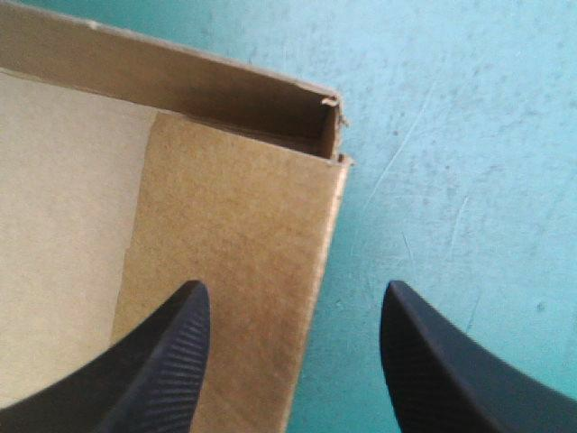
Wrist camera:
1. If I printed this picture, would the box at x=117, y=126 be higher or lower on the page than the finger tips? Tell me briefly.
The box at x=117, y=126 is higher in the picture.
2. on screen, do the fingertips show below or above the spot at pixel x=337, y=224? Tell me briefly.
In the 2D image, the fingertips are below the spot at pixel x=337, y=224.
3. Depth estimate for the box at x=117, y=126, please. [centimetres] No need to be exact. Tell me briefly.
It's about 23 cm away.
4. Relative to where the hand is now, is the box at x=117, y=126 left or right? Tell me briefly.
Left, no doubt.
